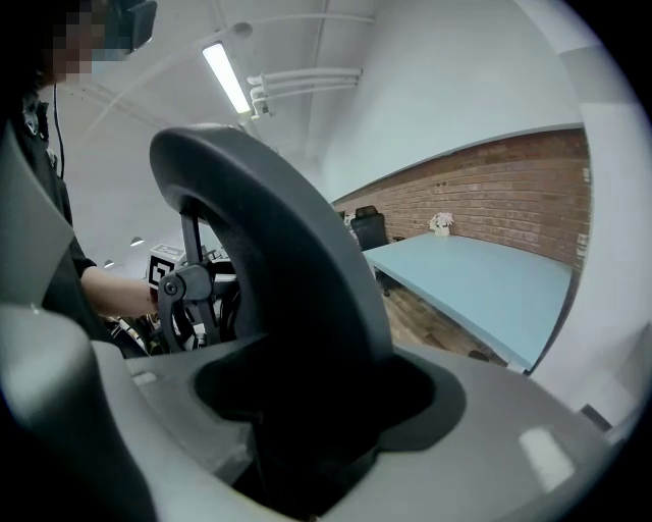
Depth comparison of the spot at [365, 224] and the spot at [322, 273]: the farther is the spot at [365, 224].
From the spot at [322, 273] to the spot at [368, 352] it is 0.2 ft.
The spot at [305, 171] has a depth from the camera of 15.4 ft.
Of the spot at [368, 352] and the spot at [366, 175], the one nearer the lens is the spot at [368, 352].
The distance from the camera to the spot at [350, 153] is 7.7 ft.
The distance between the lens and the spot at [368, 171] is 6.7 ft.
